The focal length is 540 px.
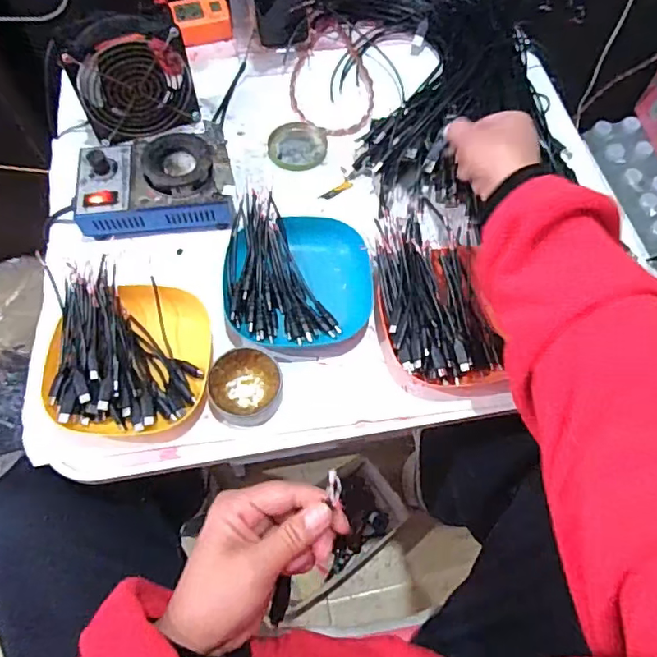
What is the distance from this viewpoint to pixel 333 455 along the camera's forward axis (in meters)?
0.92

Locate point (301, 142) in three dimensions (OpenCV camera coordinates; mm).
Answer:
(-30, -212, 613)

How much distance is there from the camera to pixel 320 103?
0.64 meters

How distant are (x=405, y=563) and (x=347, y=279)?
589mm

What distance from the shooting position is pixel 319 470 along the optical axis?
963 mm

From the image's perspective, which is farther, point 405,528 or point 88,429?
point 405,528

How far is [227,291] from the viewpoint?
496 mm

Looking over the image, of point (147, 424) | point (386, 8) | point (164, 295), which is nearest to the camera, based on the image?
point (147, 424)

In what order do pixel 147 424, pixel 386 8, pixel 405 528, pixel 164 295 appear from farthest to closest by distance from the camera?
pixel 405 528, pixel 386 8, pixel 164 295, pixel 147 424

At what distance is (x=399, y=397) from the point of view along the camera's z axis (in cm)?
48.3

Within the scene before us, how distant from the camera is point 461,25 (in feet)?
2.17

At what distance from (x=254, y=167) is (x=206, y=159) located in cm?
7.6

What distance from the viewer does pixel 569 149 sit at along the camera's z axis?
612 mm

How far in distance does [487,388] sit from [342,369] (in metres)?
0.13

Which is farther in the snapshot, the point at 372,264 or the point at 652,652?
the point at 372,264

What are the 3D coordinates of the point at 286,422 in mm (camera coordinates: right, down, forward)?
(-38, 84, 478)

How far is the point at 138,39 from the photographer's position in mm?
558

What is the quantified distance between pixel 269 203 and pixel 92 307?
19.0cm

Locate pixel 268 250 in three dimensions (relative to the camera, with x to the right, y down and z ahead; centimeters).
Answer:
(-5.8, -7.6, 52.0)

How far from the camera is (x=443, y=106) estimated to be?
576 millimetres

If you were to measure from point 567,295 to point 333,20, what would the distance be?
506mm

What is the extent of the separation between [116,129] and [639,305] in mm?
538

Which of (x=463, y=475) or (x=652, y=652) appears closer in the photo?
(x=652, y=652)
